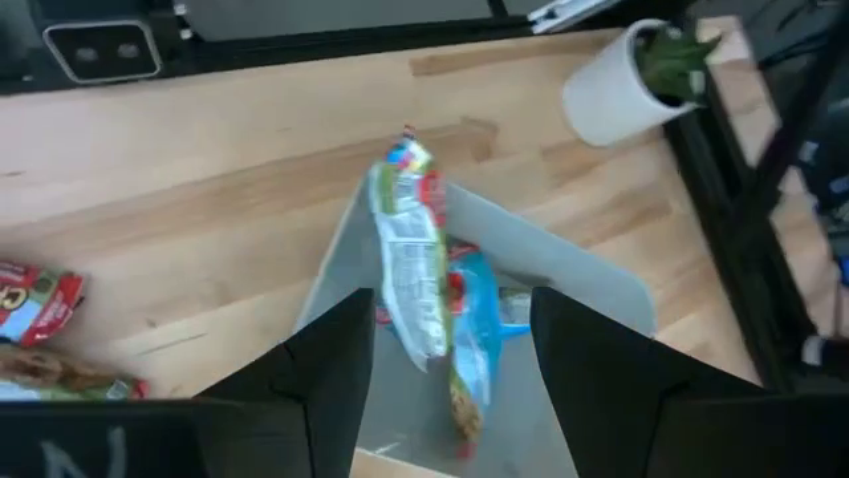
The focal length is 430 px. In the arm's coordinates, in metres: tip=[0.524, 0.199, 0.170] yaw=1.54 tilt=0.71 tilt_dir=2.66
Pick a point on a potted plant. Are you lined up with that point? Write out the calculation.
Potted plant: at (638, 86)
Going straight down, the gripper lands at: (341, 336)
Offset right in the image ≈ 0.185 m
Offset up in the image ≈ 0.171 m
Image right, in the arm's axes = (cos(yaw), sin(yaw)) = (cos(1.54), sin(1.54)) = (0.031, 1.000)
Image up, in the arm's axes = (-sin(yaw), cos(yaw)) = (-1.000, 0.031)
Move = offset right × image right + offset up × image up = 0.185 × (0.031, 1.000) + 0.171 × (-1.000, 0.031) = (-0.165, 0.190) m
Goal = tip + move = (0.524, 0.199) + (-0.165, 0.190) = (0.359, 0.389) m
Length of the move = √((-0.165)² + 0.190²) = 0.252 m
Lined up (within 0.02 m)? 0.252 ≥ 0.02, so no
